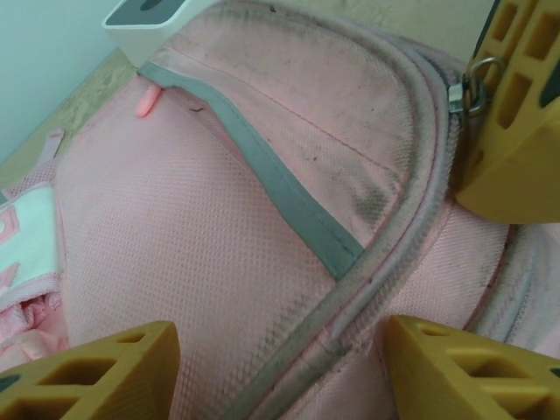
[INFO] Up or down in image to aim the gripper at the white box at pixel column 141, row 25: up
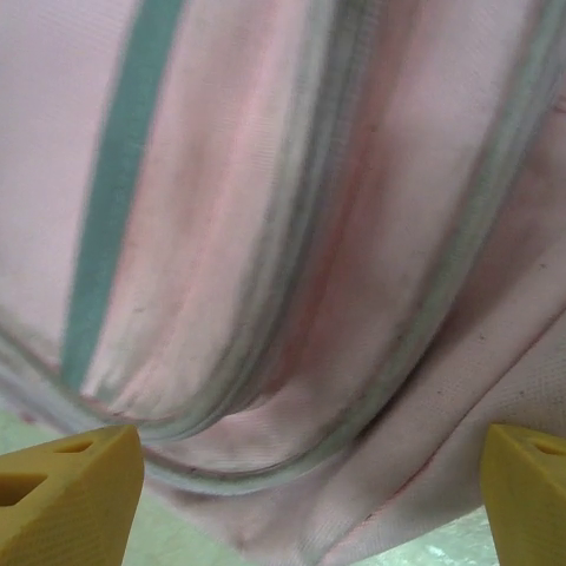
[INFO] Up or down in image to aim the gripper at the pink backpack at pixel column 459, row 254: up
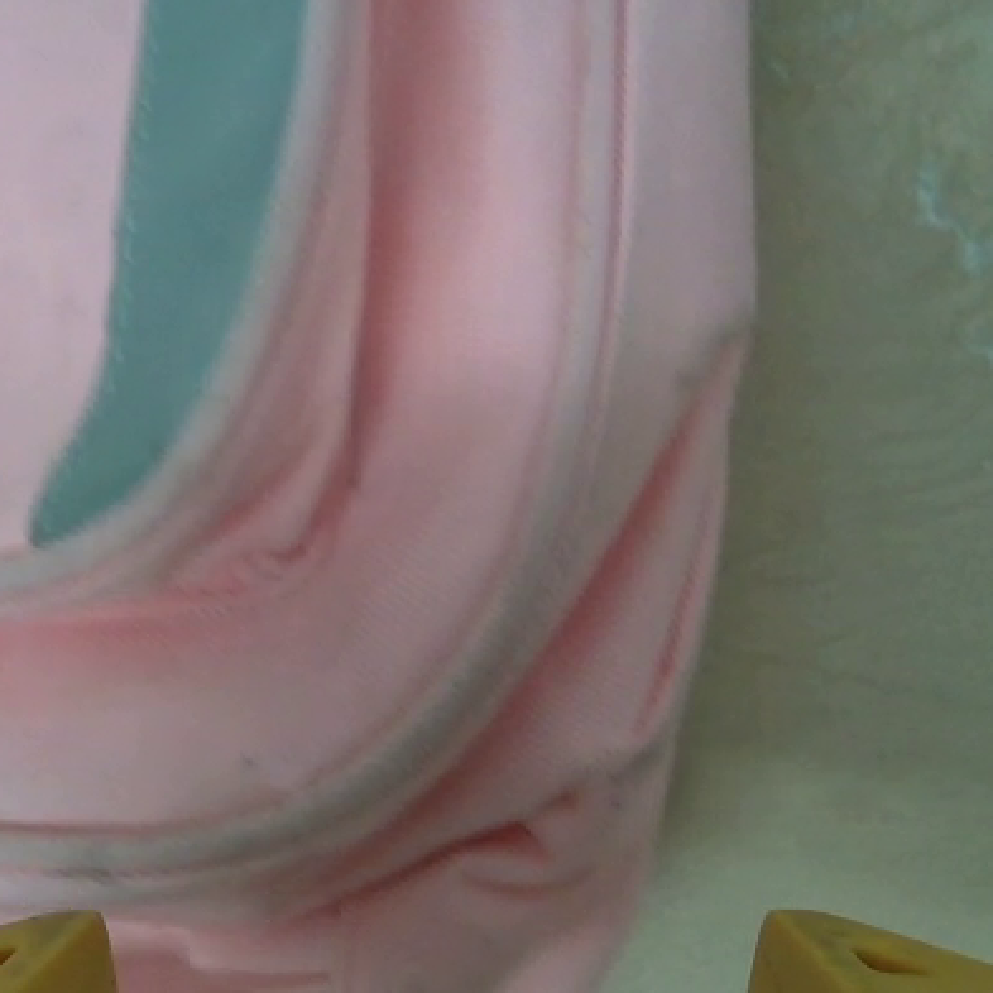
[INFO] Up or down in image to aim the gripper at the backpack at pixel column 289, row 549: up
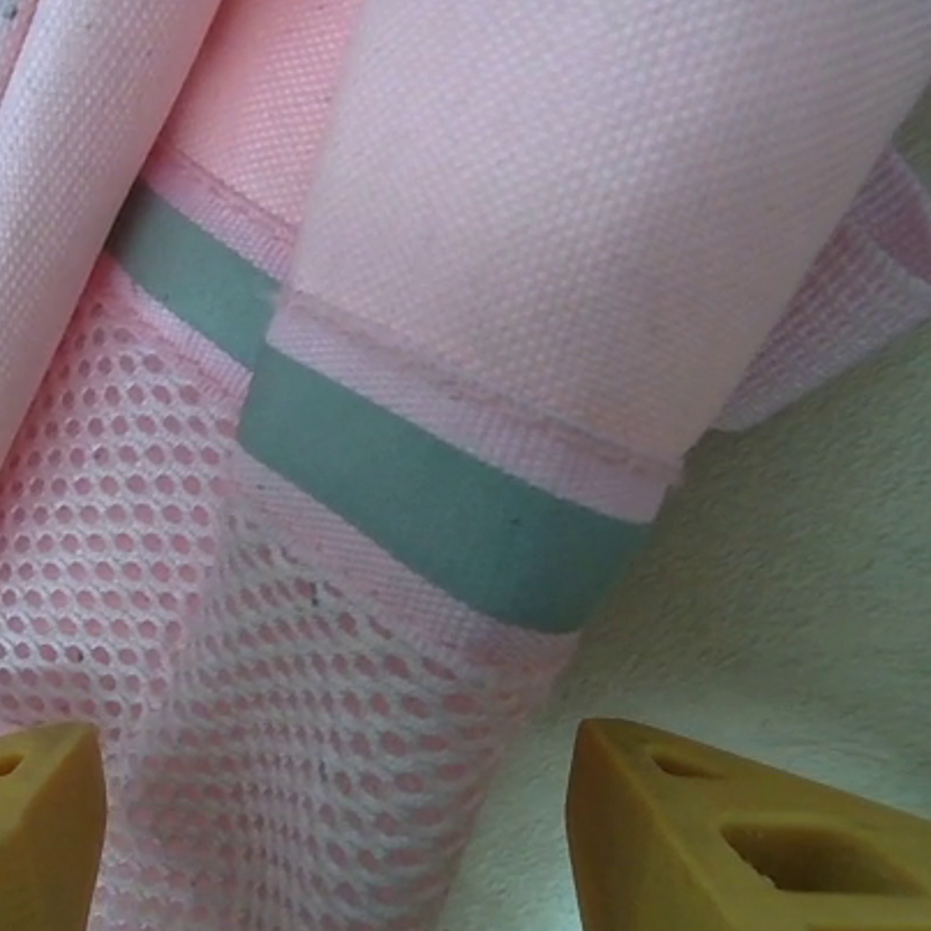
[INFO] Up or down in image to aim the gripper at the green strip at pixel column 525, row 555: up
